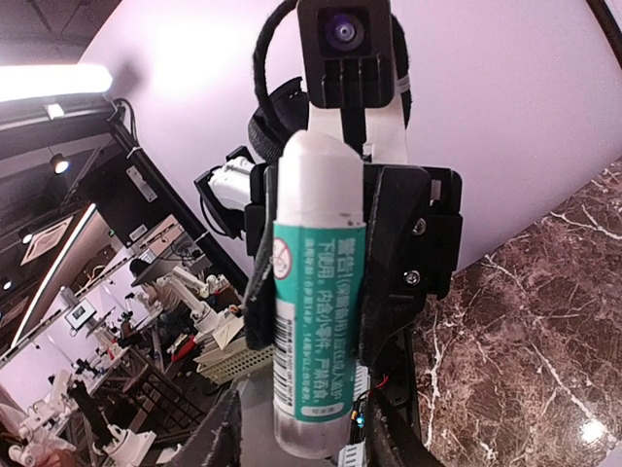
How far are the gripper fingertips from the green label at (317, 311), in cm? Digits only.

3.8

